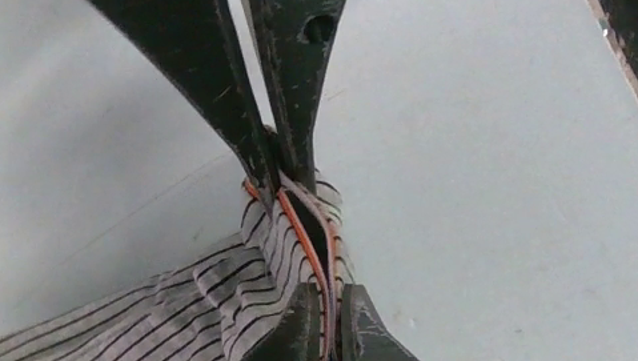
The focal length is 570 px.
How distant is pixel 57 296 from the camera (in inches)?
12.21

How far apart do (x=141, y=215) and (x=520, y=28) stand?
195mm

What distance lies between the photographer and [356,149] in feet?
0.757

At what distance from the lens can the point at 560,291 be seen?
17.6cm

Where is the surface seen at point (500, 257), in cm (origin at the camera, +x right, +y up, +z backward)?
(6.1, -2.6, -18.9)

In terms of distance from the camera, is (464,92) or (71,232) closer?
(464,92)

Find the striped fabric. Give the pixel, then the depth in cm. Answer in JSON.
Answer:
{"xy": [152, 332], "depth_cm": 23.8}

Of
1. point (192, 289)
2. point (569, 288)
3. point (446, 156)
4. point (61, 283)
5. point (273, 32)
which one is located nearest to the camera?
point (273, 32)

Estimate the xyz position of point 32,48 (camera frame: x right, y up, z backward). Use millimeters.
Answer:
(-185, 85, -386)

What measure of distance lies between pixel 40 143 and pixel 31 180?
23 mm

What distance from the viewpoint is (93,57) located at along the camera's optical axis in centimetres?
34.6

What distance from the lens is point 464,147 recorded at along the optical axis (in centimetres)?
20.6

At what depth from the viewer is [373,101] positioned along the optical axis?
9.13 inches

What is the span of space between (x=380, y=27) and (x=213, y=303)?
131 millimetres

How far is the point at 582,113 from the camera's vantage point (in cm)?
18.7

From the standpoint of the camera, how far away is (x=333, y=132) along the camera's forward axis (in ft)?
0.784

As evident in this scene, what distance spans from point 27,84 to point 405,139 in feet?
0.903

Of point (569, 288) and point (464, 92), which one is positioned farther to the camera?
point (464, 92)
